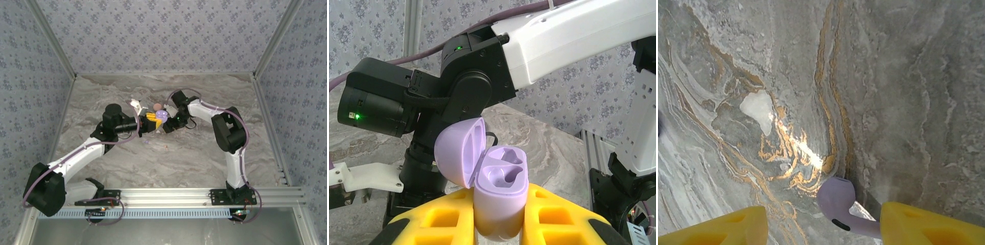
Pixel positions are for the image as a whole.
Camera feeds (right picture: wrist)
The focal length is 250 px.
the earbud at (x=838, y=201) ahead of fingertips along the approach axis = 0.7 cm
